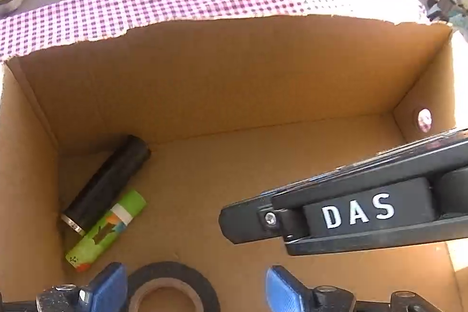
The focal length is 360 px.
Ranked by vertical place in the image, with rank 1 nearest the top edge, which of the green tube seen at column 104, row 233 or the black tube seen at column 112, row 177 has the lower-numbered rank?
the black tube

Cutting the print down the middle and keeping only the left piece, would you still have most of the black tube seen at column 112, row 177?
yes

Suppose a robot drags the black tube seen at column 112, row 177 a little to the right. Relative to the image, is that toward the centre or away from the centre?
toward the centre

